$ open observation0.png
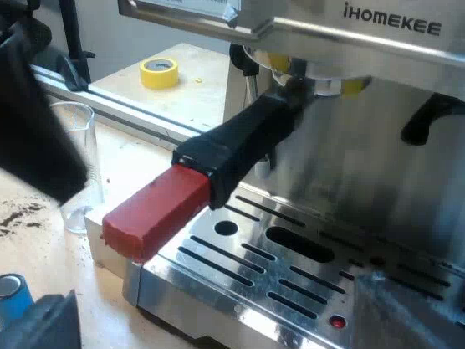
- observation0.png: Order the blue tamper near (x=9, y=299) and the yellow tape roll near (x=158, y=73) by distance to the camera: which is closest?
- The nearer one is the blue tamper.
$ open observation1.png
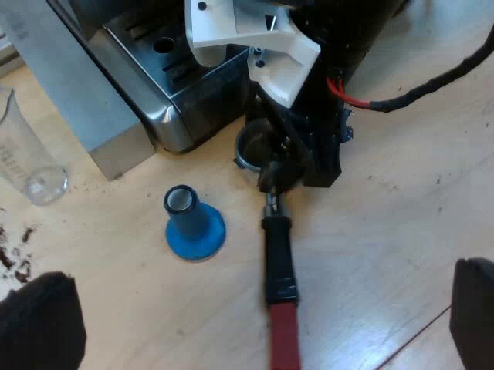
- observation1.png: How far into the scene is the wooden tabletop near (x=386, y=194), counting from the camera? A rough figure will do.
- 407 millimetres or so.
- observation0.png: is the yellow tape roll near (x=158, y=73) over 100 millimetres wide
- Nope
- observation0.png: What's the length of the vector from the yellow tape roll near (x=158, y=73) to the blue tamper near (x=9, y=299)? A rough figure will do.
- About 465 millimetres apart.
